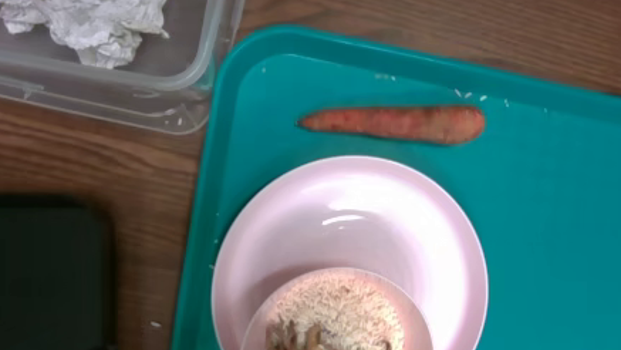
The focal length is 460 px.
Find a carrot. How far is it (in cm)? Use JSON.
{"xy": [441, 125], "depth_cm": 30.4}
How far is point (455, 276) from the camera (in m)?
0.328
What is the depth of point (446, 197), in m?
0.312
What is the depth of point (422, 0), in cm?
33.1
